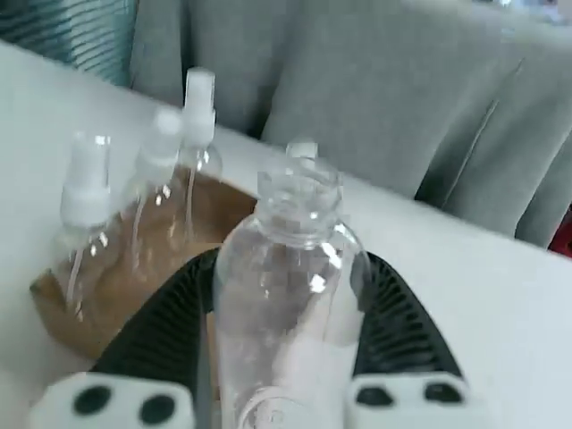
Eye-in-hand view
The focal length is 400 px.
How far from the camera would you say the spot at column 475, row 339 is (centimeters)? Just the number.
34.0
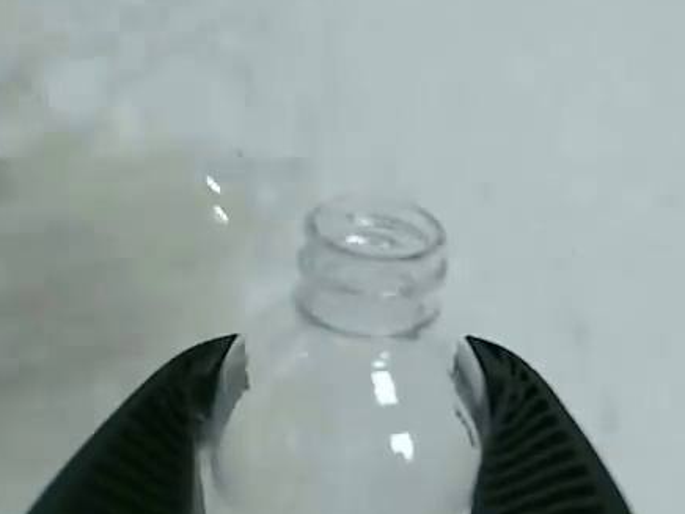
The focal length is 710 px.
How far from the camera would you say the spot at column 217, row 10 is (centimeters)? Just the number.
23.9
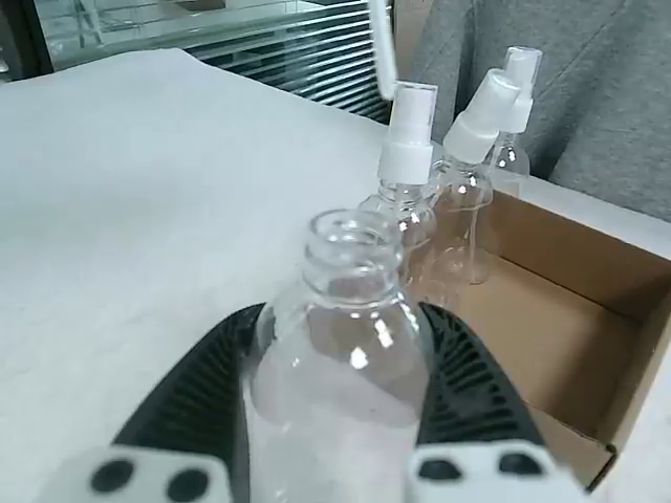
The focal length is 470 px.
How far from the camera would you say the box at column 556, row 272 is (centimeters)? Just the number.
31.6
